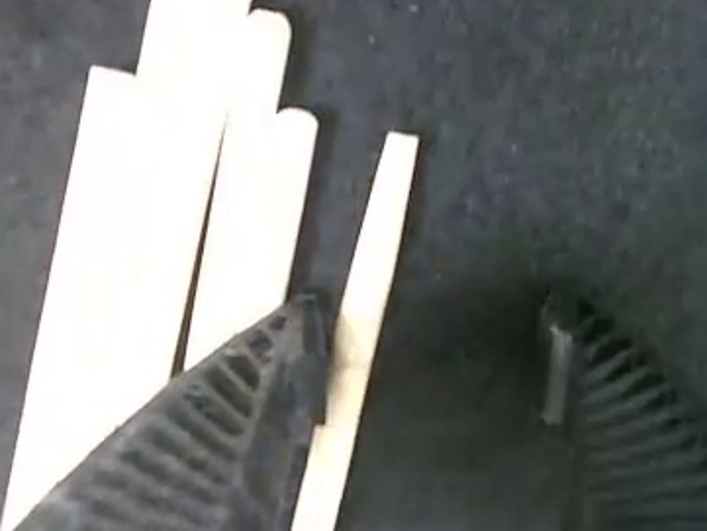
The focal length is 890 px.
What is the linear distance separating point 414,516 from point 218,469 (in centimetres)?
4.4

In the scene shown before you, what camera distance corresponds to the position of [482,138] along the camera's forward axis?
11.6 centimetres

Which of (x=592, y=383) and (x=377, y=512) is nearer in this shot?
(x=592, y=383)

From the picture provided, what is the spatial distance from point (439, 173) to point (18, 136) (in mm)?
55

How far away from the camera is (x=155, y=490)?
0.310 feet

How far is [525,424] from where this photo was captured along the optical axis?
12.7 cm

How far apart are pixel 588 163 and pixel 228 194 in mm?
48

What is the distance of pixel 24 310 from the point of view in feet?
0.401

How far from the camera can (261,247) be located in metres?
0.117

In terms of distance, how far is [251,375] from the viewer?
0.109 metres

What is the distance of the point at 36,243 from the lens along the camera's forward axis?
0.120 m

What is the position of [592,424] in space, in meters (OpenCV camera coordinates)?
(0.027, 0.018, 0.101)

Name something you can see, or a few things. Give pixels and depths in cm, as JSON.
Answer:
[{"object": "single chopstick", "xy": [365, 240], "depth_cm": 11.8}]

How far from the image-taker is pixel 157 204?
115mm

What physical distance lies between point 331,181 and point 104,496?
1.87 inches

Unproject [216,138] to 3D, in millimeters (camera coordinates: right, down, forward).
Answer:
(-17, -16, 113)
